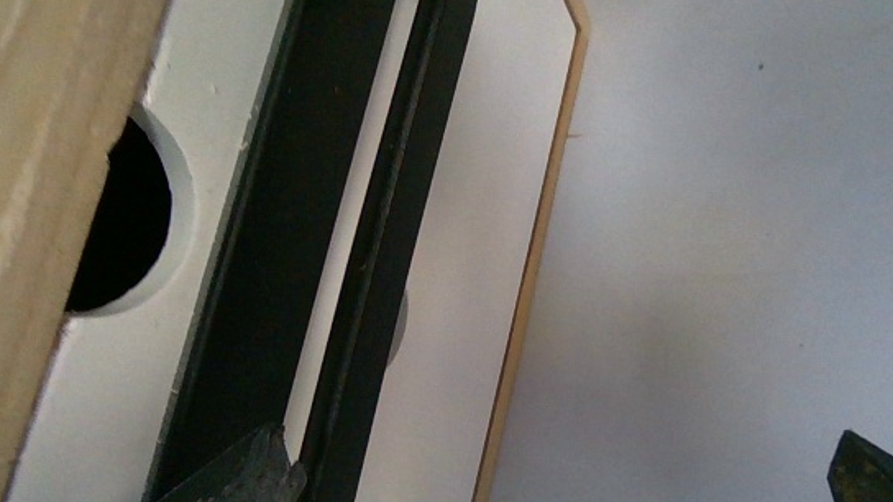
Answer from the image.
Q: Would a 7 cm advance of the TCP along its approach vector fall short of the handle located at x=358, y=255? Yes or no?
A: no
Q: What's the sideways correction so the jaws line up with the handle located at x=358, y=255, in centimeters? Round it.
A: left: 4 cm
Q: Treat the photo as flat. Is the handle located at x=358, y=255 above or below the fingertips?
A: above
